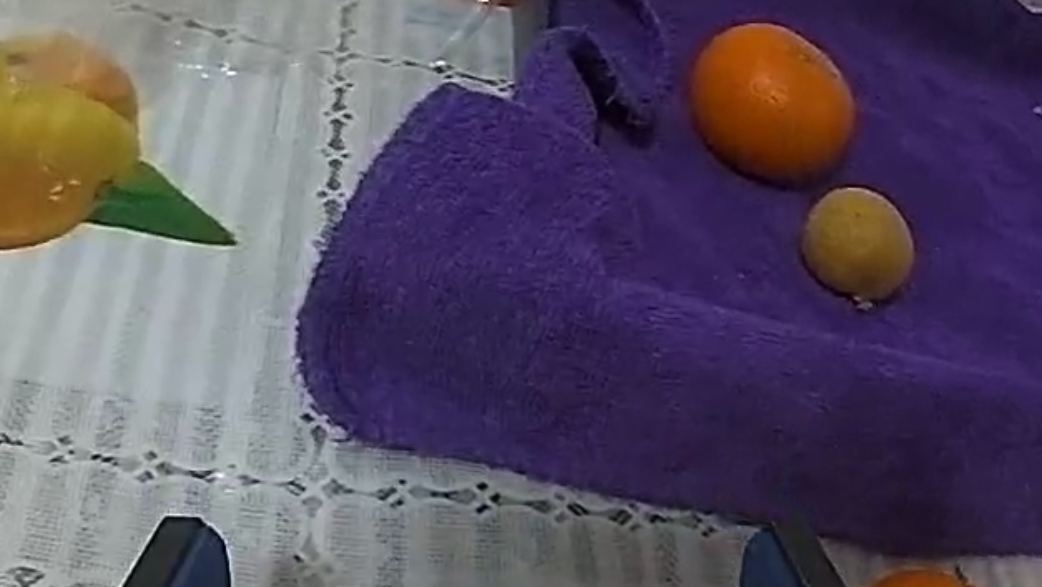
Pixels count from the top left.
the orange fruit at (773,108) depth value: 22.7 cm.
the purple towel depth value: 14.8 cm.
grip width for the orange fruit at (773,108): 4.2 cm.
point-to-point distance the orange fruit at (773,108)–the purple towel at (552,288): 10.5 cm.
